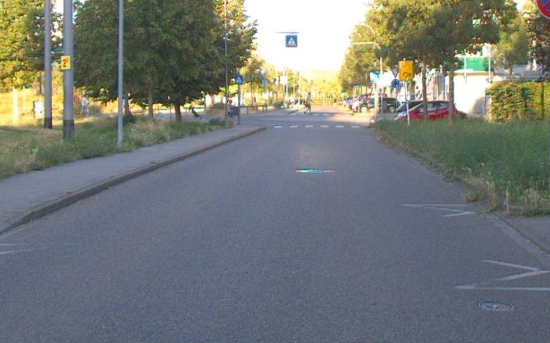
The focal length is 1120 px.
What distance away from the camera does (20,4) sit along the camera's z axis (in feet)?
207

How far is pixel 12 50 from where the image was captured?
63041 mm

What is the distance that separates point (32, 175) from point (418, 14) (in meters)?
24.8

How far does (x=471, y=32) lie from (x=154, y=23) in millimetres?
11937

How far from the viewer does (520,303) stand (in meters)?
8.33

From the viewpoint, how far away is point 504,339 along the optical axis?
7109mm

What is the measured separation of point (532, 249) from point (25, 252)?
5129 millimetres

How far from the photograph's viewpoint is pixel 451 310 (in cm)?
809

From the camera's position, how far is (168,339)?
7211 millimetres

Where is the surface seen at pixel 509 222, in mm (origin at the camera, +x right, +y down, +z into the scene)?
(2879, 601, 13648)

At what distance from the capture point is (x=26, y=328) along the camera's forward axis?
7.67m

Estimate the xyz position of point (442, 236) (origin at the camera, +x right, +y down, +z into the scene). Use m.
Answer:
(1.84, 0.68, 12.24)

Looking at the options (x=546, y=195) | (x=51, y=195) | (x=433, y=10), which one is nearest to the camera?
(x=546, y=195)

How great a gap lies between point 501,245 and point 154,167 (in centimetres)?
1379

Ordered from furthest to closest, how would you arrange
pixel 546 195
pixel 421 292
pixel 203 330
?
pixel 546 195 → pixel 421 292 → pixel 203 330

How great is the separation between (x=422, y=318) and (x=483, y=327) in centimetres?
46

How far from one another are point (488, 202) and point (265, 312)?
844cm

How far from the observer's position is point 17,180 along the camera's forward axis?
64.3ft

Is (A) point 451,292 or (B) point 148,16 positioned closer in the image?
(A) point 451,292

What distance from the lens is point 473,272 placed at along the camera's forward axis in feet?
32.2

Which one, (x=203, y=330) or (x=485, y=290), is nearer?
(x=203, y=330)

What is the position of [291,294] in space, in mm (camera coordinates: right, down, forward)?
(137, 894, 8670)

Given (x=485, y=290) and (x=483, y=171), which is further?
(x=483, y=171)
